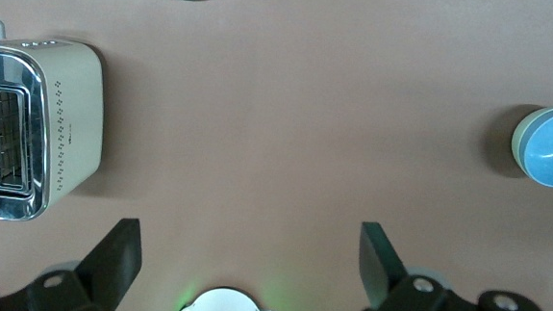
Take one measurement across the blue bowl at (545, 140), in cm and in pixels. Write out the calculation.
Actual size ≈ 12.9 cm
Edge pixels: (545, 109), (545, 185)
Apparent size = 185 − 109 = 76 px
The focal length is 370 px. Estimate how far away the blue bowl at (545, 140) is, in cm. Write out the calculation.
Depth = focal length × actual size ÷ apparent size = 370 × 12.9 ÷ 76 = 62.8 cm
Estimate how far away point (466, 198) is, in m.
0.69
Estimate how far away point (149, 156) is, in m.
0.69
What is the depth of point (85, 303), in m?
0.09
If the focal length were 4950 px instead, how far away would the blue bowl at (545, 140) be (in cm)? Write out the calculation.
Depth = focal length × actual size ÷ apparent size = 4950 × 12.9 ÷ 76 = 840.2 cm
